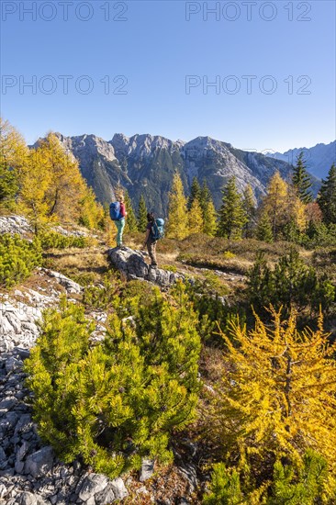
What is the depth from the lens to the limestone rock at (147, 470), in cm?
333.2
